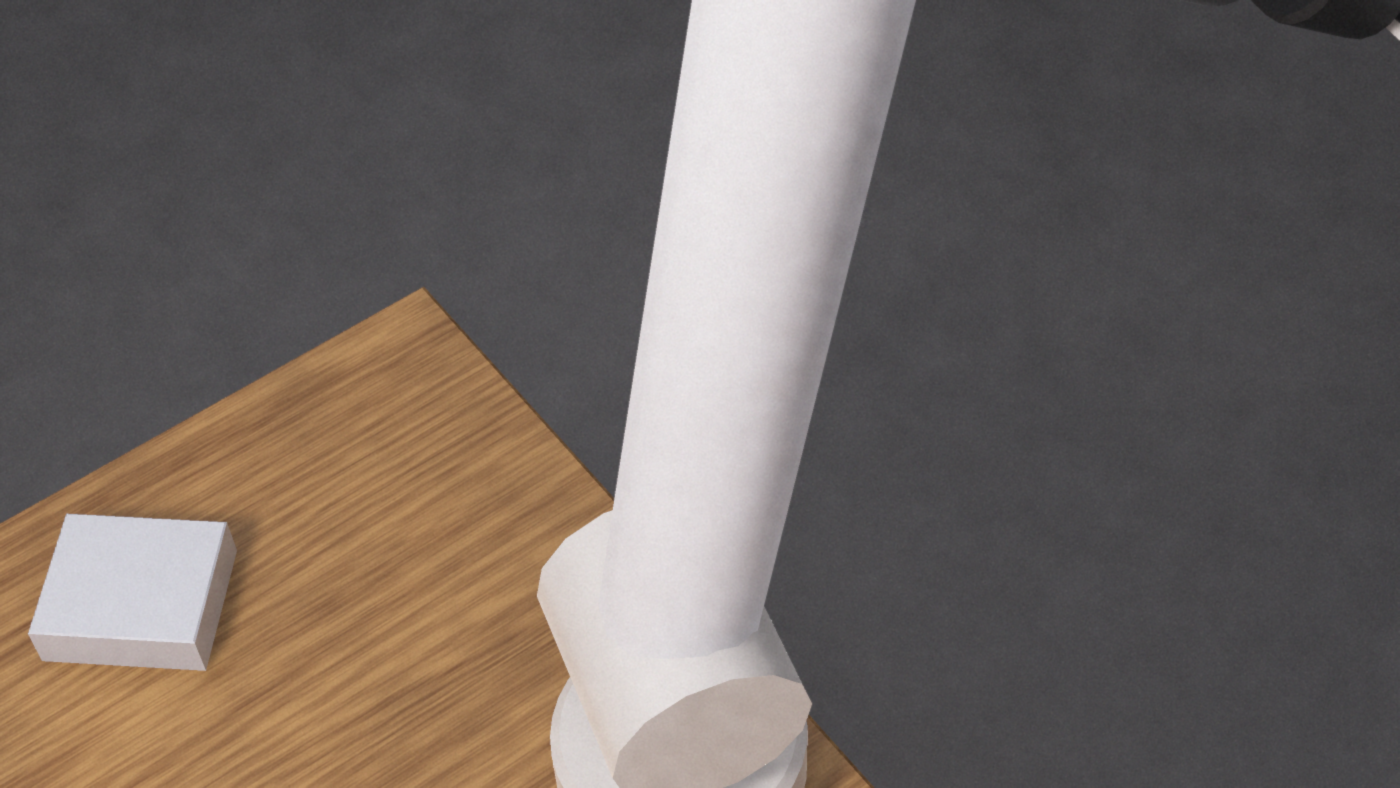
### Estimate the real-world distance between the box at <134, 592> and the spot at <874, 636>. A rough figure will do.
0.9 meters

### Is the box at <134, 592> at less than 2 meters from the camera? (yes/no)
yes

### please estimate depth for the spot at <1156, 447>
A rough figure will do.
1.8 meters

### So how far away from us is the spot at <676, 639> in this picture? A rough figure will do.
0.8 meters

### What distance is the spot at <686, 442> from the camera at? A rough figure will do.
0.7 meters

### How far off is the spot at <1387, 381> from whoever took this picture? A rough figure will do.
1.9 meters

### How far back from the spot at <874, 636> is the spot at <681, 5> along the optical axis? A rough figure will do.
0.5 meters

### How far away from the viewer does the spot at <126, 434> sit? A rough figure will do.
1.9 meters

